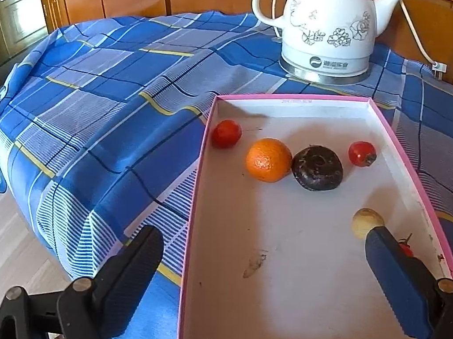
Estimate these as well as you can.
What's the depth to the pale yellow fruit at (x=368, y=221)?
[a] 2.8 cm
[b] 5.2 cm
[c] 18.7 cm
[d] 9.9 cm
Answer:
c
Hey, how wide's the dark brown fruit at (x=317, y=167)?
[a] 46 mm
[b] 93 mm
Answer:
a
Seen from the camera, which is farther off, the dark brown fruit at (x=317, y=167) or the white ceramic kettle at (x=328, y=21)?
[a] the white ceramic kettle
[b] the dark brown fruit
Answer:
a
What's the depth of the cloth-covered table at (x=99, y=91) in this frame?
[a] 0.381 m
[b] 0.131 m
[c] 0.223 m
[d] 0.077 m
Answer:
a
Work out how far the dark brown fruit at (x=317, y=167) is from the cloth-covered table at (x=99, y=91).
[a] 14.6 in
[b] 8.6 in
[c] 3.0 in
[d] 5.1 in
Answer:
a
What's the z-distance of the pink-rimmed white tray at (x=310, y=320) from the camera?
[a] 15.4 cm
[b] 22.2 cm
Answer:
a
